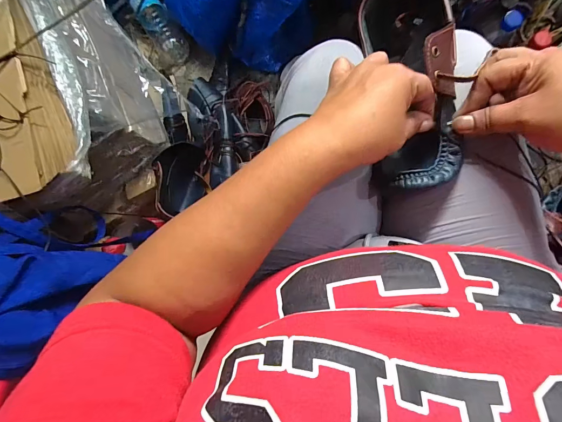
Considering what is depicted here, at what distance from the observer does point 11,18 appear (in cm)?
38.4

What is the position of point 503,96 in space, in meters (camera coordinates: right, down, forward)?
(0.200, -0.102, 0.274)

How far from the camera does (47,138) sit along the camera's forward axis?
14.96 inches

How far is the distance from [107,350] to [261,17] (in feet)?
2.054

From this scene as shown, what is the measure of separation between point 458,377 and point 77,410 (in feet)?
0.599

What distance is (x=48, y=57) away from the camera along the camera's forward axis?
0.406 meters

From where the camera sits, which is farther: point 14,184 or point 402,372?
point 14,184

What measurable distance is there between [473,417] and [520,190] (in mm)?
241

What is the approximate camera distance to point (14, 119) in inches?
14.35

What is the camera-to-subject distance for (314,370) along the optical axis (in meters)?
0.134

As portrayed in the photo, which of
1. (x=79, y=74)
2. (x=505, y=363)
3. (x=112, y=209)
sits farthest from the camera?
(x=112, y=209)

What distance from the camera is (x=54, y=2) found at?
17.29 inches

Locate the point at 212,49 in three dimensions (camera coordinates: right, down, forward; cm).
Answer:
(-16.7, -39.5, 77.7)

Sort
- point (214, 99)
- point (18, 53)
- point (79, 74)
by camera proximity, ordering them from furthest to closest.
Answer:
1. point (214, 99)
2. point (79, 74)
3. point (18, 53)

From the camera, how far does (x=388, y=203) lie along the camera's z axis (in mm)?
361

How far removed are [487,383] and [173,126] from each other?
781 mm

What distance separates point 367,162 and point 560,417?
0.585 ft

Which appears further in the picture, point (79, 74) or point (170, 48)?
point (170, 48)

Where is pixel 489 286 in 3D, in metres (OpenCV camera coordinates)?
(0.128, 0.046, 0.186)

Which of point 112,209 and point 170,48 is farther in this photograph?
point 170,48

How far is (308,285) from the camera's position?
223mm

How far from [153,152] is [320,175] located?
18.25 inches

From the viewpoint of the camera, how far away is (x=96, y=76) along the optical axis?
449 mm
